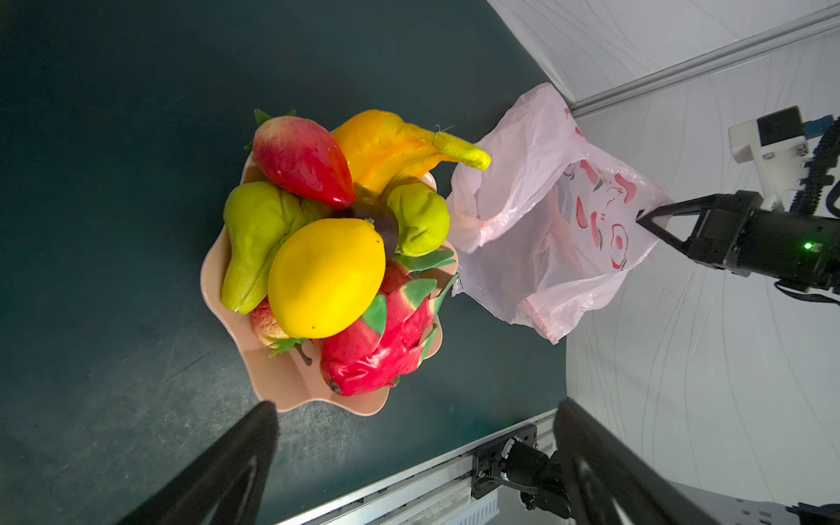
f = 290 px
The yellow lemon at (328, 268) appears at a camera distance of 17.7 cm.
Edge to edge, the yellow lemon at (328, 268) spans 7.1 cm.
